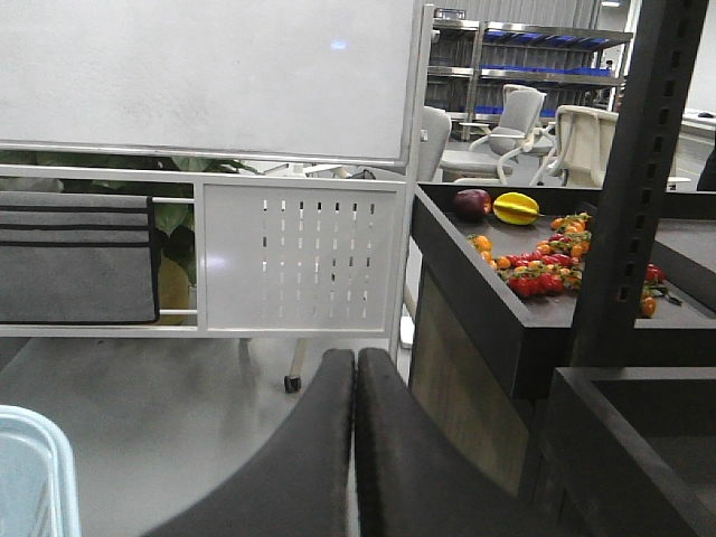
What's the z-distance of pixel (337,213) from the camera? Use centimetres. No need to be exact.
123 cm

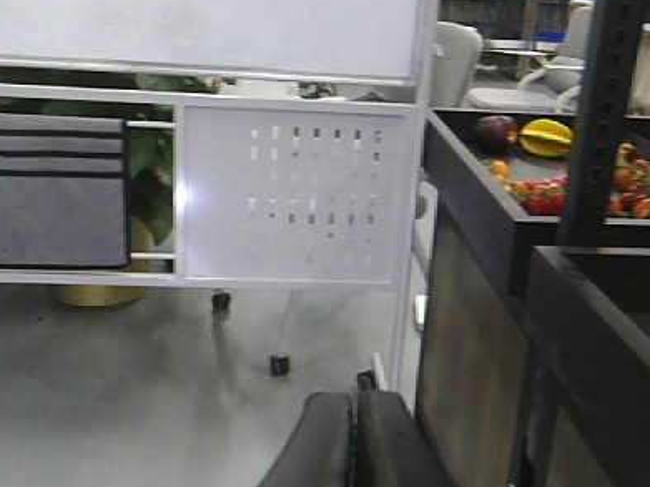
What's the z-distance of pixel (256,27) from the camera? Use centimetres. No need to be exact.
149 cm

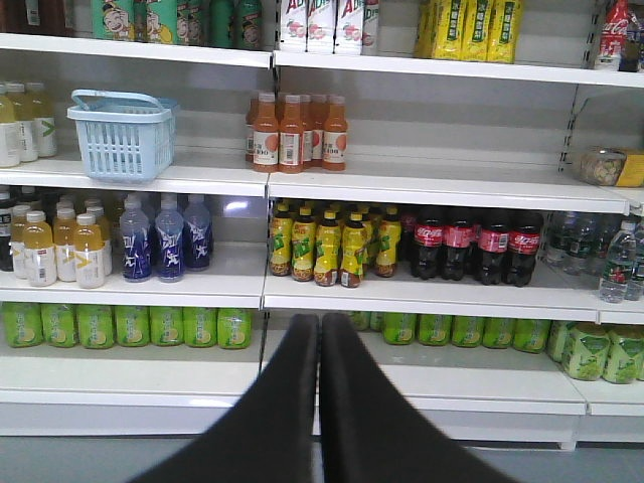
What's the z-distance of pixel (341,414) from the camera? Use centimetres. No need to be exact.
8 cm

